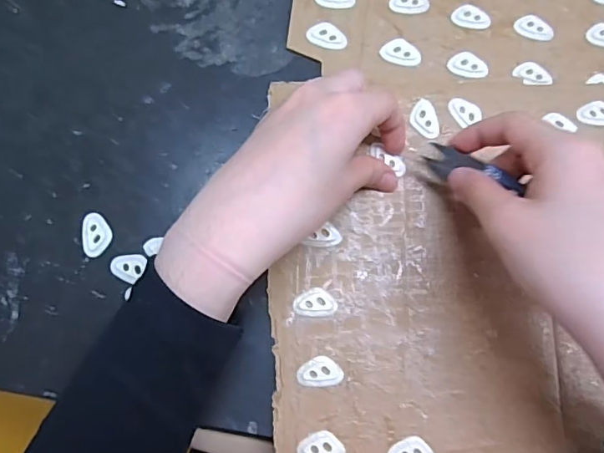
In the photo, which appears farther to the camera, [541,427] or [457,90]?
[457,90]

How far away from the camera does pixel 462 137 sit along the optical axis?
0.967 ft

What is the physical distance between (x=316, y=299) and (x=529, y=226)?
0.410 feet

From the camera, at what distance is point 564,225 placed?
0.226 metres

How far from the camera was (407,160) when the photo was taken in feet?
1.068

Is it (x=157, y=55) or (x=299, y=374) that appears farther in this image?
(x=157, y=55)

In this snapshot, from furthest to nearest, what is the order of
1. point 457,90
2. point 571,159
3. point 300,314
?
point 457,90, point 300,314, point 571,159

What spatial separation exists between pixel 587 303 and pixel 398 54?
19.6 cm

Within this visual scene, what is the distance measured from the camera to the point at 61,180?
0.318 metres

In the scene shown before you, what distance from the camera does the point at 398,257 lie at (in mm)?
314

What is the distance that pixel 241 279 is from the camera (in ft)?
0.770

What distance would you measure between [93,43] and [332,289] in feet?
0.715

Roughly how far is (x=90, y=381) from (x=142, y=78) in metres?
0.188

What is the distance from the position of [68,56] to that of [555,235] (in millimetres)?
300

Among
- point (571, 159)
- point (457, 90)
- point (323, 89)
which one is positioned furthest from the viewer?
point (457, 90)

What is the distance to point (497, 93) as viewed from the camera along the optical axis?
0.337m

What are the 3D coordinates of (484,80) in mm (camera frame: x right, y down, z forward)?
(118, -94, 339)

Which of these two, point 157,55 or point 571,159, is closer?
point 571,159

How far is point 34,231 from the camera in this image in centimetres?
31.2

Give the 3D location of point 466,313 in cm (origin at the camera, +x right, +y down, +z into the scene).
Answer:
(9.7, 5.1, 30.8)

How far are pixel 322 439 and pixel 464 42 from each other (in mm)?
265

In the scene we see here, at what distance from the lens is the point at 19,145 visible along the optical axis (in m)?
0.319

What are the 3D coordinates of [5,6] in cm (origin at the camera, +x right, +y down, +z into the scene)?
(-19.2, -14.2, 33.3)
